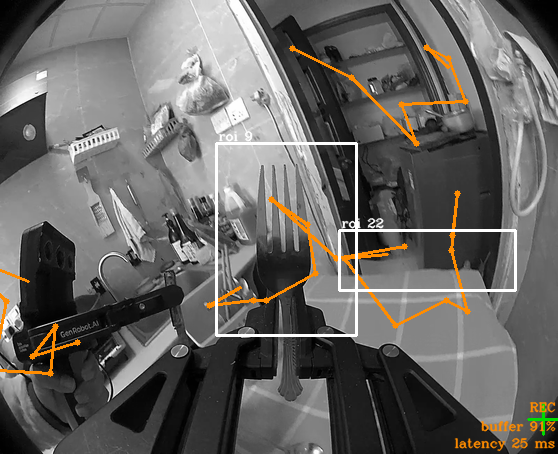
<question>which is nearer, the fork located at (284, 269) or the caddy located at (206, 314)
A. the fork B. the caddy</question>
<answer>A</answer>
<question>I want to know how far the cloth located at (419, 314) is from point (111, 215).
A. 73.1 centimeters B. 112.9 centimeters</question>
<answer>B</answer>
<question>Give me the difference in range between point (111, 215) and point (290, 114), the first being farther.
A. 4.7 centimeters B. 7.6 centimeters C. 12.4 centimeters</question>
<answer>C</answer>
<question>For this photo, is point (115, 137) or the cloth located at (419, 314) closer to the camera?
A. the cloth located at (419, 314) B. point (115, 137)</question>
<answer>A</answer>
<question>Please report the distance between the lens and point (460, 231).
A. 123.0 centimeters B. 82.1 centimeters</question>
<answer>B</answer>
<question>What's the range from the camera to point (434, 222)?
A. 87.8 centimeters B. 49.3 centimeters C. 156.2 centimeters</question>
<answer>A</answer>
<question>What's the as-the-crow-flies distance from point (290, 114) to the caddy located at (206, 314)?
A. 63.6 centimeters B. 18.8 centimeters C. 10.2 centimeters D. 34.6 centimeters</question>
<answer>A</answer>
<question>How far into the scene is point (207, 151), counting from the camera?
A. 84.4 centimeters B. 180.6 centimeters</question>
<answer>A</answer>
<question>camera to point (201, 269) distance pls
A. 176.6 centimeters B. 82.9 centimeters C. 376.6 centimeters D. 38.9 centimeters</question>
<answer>B</answer>
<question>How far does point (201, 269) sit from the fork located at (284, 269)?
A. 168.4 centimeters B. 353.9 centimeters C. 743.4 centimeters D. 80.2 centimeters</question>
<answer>D</answer>
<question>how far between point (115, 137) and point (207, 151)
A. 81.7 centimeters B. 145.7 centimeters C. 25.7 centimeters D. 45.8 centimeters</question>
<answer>D</answer>
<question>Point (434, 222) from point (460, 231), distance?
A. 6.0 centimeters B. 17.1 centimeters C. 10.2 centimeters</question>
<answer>B</answer>
